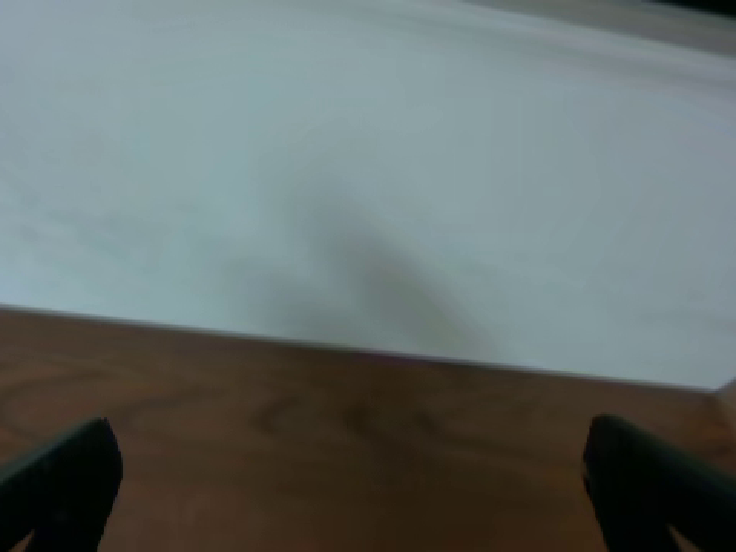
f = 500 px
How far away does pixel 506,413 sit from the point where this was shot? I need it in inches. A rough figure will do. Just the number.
22
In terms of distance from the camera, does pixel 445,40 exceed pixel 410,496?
No.
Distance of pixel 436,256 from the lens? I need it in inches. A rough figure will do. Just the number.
18
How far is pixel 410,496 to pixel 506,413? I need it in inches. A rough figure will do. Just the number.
6
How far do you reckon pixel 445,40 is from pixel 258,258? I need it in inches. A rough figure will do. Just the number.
9
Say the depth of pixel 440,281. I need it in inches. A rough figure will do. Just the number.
19
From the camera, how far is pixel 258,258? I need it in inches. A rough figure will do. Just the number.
18
